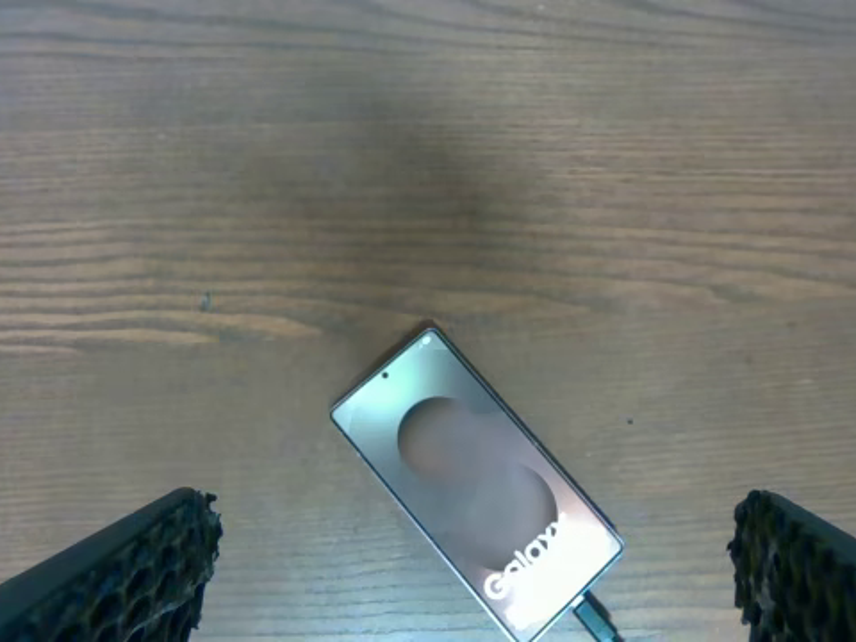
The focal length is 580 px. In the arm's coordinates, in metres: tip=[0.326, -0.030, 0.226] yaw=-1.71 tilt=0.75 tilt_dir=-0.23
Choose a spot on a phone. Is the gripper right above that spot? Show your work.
Phone: at (525, 541)
Where the gripper would land: (440, 504)
Gap right in the image ~ 0.045 m
Gap up in the image ~ -0.019 m
Image right, in the arm's axes = (cos(yaw), sin(yaw)) = (cos(-1.71), sin(-1.71)) = (-0.139, -0.990)
Image up, in the arm's axes = (-sin(yaw), cos(yaw)) = (0.990, -0.139)
Move = gap right * image right + gap up * image up = 0.045 * (-0.139, -0.990) + (-0.019) * (0.990, -0.139) = (-0.025, -0.042) m
New position = tip + move = (0.326, -0.030) + (-0.025, -0.042) = (0.301, -0.072) m
Length of the move = sqrt((-0.025)**2 + (-0.042)**2) = 0.049 m
Lined up (within 0.02 m)? 0.049 >= 0.02, so no
